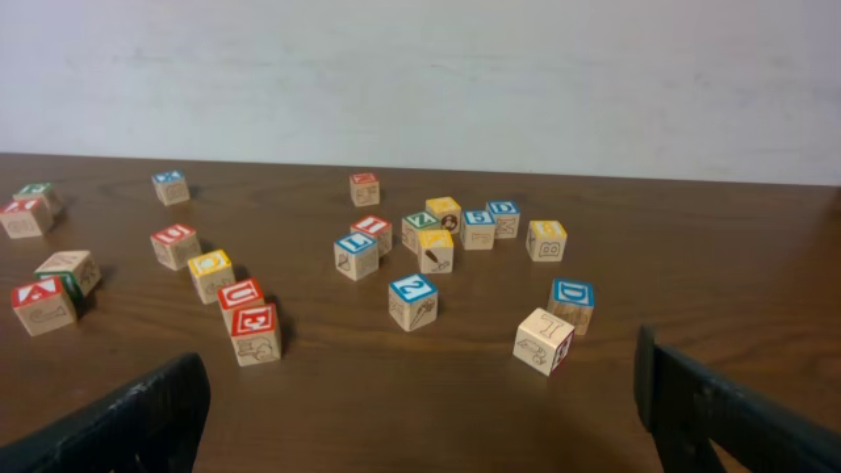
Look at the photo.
Taking the pale wooden cube at <544, 333> as the reference point, is the plain-sided block at <42, 306> to the right or to the left in the picture?
(a) left
(b) right
Answer: a
To reach the pale block at <570, 306>, which way would the plain-sided block at <42, 306> need to slide across the image, right or left?
(a) left
(b) right
Answer: b
Estimate the width of the pale wooden cube at <544, 333>: is it above 80 mm?
(a) Yes
(b) No
Answer: b
